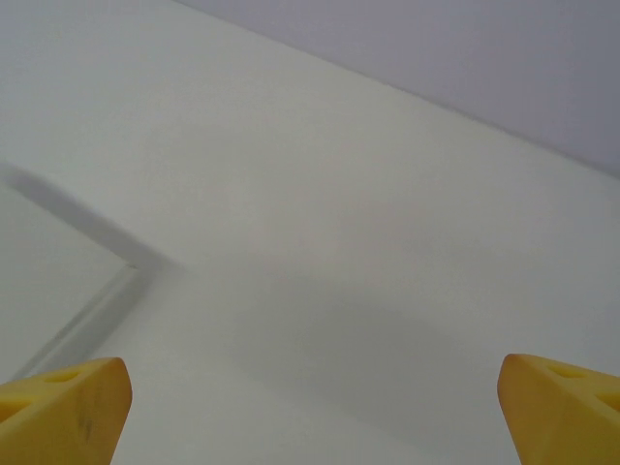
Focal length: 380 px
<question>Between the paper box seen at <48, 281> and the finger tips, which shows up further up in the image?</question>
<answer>The paper box seen at <48, 281>.</answer>
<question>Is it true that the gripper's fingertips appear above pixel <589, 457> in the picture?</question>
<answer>Yes.</answer>
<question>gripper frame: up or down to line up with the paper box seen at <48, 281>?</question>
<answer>Down.</answer>
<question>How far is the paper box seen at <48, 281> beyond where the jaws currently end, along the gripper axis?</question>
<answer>6.1in.</answer>
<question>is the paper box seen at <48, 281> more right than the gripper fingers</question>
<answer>No.</answer>
